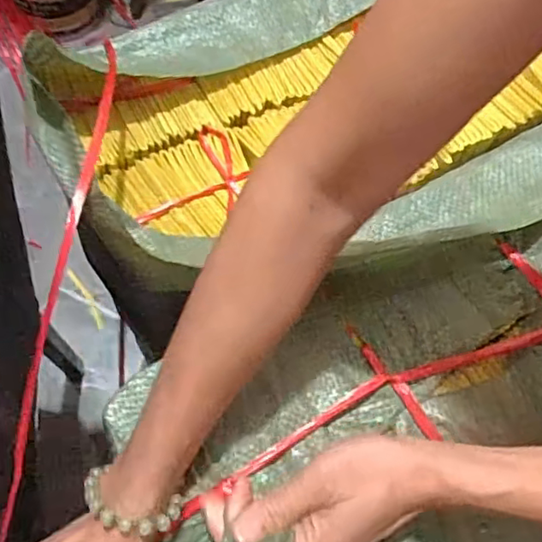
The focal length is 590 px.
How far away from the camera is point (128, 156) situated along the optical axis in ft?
1.538

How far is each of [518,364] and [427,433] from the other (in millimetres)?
85

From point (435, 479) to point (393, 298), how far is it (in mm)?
145

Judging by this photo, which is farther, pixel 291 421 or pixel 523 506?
pixel 291 421

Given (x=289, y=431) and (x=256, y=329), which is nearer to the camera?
(x=256, y=329)

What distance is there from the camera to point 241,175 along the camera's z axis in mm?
474

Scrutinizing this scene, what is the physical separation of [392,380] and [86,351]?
852mm

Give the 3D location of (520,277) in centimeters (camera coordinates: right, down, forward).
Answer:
(19.0, 0.4, 46.1)

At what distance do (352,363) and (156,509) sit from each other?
0.536 ft

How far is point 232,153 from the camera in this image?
0.491 meters

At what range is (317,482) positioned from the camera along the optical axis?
0.326 m

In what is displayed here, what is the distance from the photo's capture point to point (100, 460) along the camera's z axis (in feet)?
3.619

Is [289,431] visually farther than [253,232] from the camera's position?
Yes

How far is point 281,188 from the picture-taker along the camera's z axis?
0.292 meters

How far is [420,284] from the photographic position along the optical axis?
0.444 meters

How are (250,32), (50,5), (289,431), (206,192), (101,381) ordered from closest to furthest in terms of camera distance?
(289,431), (206,192), (250,32), (101,381), (50,5)

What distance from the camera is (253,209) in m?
0.302

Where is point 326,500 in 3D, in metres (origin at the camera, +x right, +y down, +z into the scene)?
(0.029, 0.123, 0.327)

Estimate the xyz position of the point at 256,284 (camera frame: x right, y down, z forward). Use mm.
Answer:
(-8, 7, 312)

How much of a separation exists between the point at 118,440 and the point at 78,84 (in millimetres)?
291

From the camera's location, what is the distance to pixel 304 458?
1.287 feet

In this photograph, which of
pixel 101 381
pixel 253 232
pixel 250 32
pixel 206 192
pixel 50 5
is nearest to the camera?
pixel 253 232

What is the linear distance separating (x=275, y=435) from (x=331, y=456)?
7.4 centimetres
